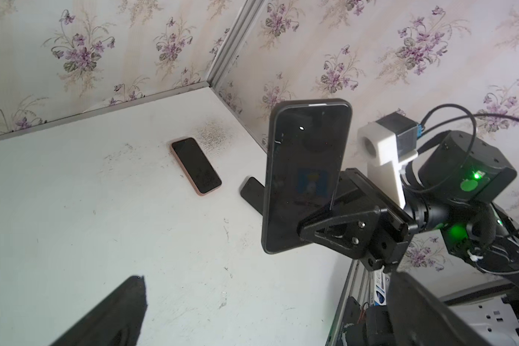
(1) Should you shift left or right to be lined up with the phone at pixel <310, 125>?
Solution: right
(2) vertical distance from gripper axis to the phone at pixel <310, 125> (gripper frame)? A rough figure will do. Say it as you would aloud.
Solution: up: eight millimetres
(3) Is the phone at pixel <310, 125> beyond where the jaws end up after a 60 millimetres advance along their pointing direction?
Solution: yep
